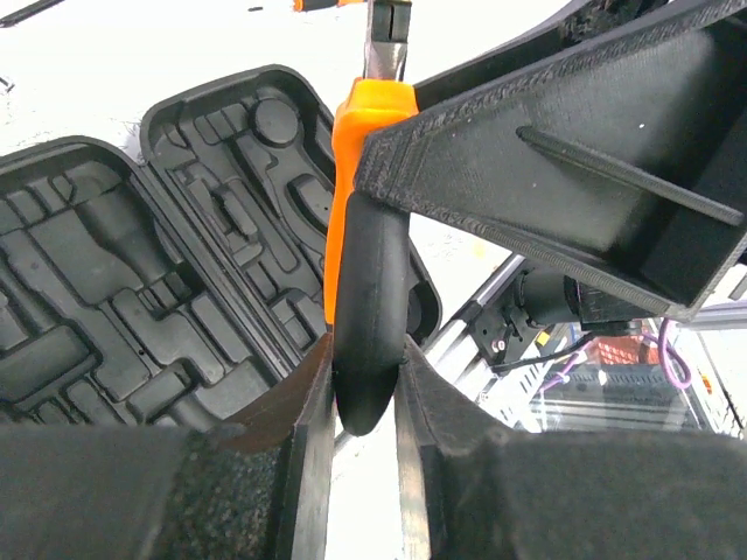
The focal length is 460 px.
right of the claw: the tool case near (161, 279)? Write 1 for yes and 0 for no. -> 0
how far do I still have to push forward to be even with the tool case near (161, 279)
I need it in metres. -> approx. 0.104 metres
